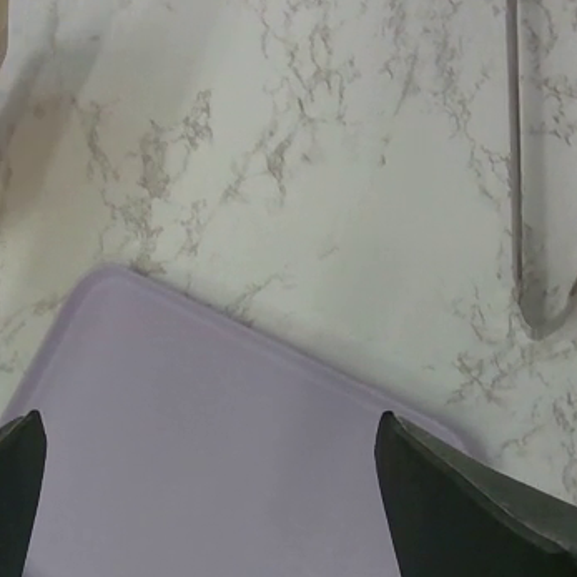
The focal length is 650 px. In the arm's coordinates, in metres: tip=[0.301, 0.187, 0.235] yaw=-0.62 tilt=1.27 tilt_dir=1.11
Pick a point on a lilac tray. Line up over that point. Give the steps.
Lilac tray: at (210, 557)
Going straight down, the gripper lands at: (413, 519)
Gap right in the picture ≈ -0.118 m
Gap up in the picture ≈ -0.014 m
Picture right, in the arm's axes = (cos(yaw), sin(yaw)) = (cos(-0.62), sin(-0.62)) = (0.814, -0.581)
Picture up, in the arm's axes = (-sin(yaw), cos(yaw)) = (0.581, 0.814)
Move = gap right × picture right + gap up × picture up = -0.118 × (0.814, -0.581) + (-0.014) × (0.581, 0.814) = (-0.104, 0.057) m
Goal = tip + move = (0.301, 0.187) + (-0.104, 0.057) = (0.197, 0.244) m
Distance to move = √((-0.104)² + 0.057²) = 0.119 m
Already lined up (within 0.02 m)? 0.119 ≥ 0.02, so no
